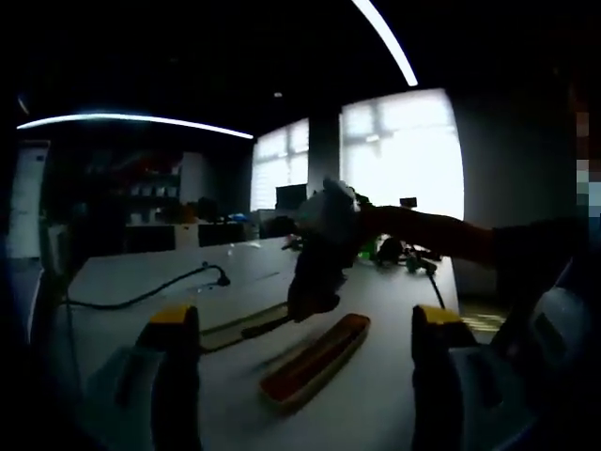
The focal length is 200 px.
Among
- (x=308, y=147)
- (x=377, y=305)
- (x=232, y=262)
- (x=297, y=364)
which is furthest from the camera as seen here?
(x=308, y=147)

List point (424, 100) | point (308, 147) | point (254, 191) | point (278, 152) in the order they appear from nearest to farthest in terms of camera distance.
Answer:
point (424, 100) → point (308, 147) → point (278, 152) → point (254, 191)

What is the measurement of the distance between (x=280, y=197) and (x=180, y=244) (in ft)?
5.99

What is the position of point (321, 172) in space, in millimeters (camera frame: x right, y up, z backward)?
(243, 792, -3056)

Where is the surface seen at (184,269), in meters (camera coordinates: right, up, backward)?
(-0.442, -0.170, -0.597)

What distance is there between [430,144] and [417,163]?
32.8cm

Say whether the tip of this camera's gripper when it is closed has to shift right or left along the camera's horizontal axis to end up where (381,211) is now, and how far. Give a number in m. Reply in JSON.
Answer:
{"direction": "right", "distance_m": 0.114}

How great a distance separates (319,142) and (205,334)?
319.9 centimetres

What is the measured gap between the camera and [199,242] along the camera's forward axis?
2.74 metres

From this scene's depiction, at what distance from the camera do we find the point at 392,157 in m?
2.34

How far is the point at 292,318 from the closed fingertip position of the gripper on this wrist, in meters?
0.17

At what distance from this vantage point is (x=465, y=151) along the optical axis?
1.65 metres

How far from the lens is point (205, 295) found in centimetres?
43.1

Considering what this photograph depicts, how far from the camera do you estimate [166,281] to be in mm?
468

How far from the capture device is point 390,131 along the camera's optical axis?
231.4 cm

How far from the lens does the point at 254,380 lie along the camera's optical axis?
19.0 cm

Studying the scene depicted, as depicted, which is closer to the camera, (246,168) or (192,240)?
(192,240)

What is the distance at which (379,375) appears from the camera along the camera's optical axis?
0.644ft

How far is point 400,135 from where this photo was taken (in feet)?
7.29

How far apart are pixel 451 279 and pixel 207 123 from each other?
4075mm

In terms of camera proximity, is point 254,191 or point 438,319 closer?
point 438,319

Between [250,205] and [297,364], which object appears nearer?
[297,364]

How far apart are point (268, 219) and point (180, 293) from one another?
154.5cm

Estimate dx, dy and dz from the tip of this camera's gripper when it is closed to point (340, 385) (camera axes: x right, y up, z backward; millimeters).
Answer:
(47, -162, -61)

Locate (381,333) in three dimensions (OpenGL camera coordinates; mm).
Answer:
(141, -208, -306)

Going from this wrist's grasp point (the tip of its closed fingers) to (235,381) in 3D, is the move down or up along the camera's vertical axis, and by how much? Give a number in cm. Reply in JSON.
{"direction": "down", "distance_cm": 15.8}

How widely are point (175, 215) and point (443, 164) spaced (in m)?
3.91
